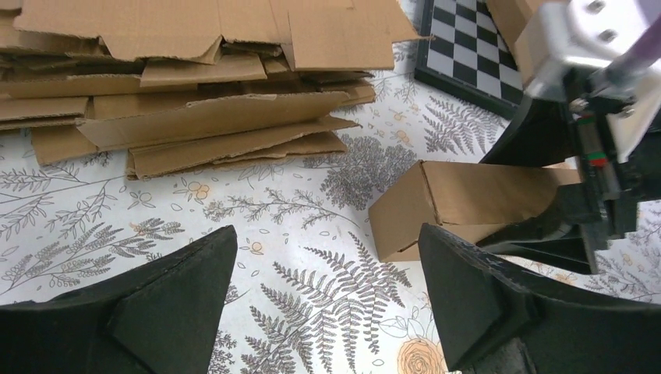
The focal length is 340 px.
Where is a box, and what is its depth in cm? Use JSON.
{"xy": [469, 198], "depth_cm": 23.2}
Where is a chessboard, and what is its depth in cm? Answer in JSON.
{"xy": [464, 65], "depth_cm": 43.5}
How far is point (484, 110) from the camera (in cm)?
43.8
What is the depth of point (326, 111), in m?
0.286
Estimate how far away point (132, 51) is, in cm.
23.7
